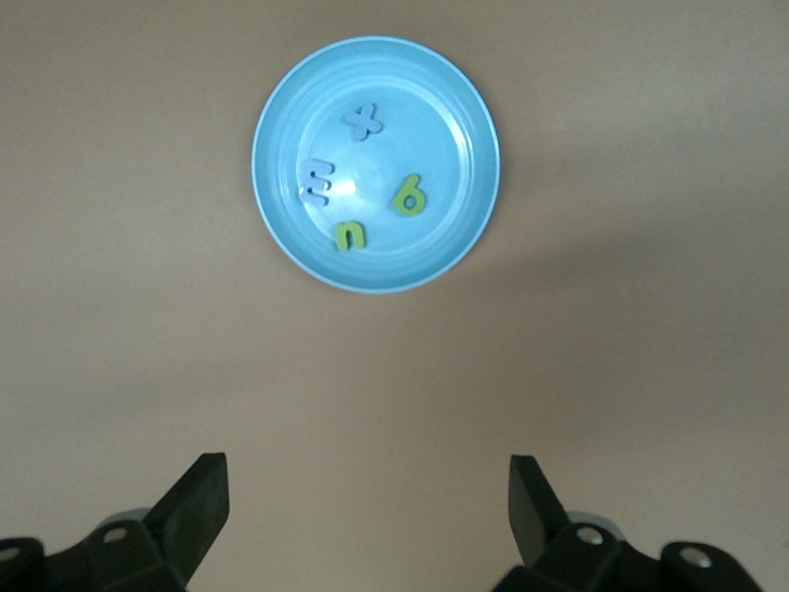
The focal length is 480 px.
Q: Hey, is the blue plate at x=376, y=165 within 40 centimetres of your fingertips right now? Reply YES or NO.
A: YES
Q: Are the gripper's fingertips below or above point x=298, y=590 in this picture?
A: above
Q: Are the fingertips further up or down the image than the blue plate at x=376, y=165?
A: down
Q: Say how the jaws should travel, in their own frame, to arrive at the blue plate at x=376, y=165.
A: 0.9 centimetres left, 15.5 centimetres up, 25.3 centimetres forward
